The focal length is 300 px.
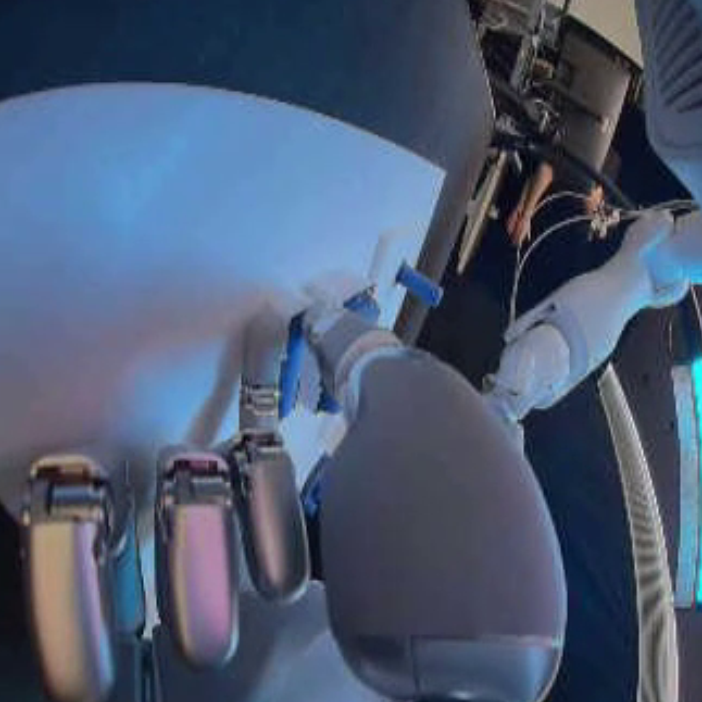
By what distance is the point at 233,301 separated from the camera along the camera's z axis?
10.2 cm

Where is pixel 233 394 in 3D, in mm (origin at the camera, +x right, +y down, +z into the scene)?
(-52, 15, 124)

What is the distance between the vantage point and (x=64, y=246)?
0.042 m

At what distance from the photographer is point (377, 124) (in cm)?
14.3

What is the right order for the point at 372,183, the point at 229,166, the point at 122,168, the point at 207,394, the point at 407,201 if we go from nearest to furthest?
1. the point at 122,168
2. the point at 229,166
3. the point at 207,394
4. the point at 372,183
5. the point at 407,201

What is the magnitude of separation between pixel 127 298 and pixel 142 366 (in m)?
0.020

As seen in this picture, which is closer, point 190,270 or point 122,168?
point 122,168

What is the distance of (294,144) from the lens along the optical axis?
3.80 inches

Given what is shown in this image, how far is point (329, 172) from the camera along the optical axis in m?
0.123

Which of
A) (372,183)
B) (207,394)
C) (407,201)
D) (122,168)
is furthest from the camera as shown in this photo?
(407,201)

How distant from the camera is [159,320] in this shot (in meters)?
0.074

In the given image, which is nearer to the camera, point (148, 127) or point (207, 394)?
point (148, 127)

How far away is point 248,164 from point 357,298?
0.084 meters

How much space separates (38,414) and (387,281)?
0.248 meters

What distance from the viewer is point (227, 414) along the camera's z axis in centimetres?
12.6

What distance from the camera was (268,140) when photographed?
0.085 meters

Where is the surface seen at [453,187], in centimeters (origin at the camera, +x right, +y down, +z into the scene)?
(14.5, -18.4, 38.8)

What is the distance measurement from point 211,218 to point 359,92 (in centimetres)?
8.8

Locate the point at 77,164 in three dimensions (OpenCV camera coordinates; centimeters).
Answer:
(-5.2, -3.4, 3.9)

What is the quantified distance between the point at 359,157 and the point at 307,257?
50mm

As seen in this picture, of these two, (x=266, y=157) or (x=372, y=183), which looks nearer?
(x=266, y=157)

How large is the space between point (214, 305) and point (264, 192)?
3.6 centimetres

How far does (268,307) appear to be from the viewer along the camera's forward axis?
0.122 meters
